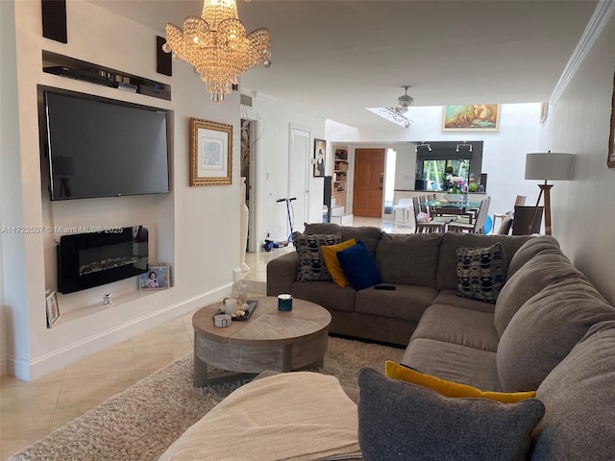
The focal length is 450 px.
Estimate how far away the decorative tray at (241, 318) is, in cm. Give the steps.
Edge pixels: (214, 314), (258, 301)
True size: about 29.7 cm
Size in pixels = sqrt((258 - 214)^2 + (314 - 301)^2) = 46 px
Distance = focal length * true size / size in pixels = 450 * 29.7 / 46 = 290.5 cm
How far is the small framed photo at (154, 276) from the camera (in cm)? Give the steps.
Edge pixels: (138, 277), (171, 277)
True size: about 28.9 cm
Size in pixels = 171 - 138 = 33 px
Distance = focal length * true size / size in pixels = 450 * 28.9 / 33 = 394.1 cm
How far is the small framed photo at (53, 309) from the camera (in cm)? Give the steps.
Edge pixels: (50, 292), (52, 327)
True size: about 24.1 cm
Size in pixels = sqrt((52 - 50)^2 + (327 - 292)^2) = 35 px
Distance = focal length * true size / size in pixels = 450 * 24.1 / 35 = 309.9 cm
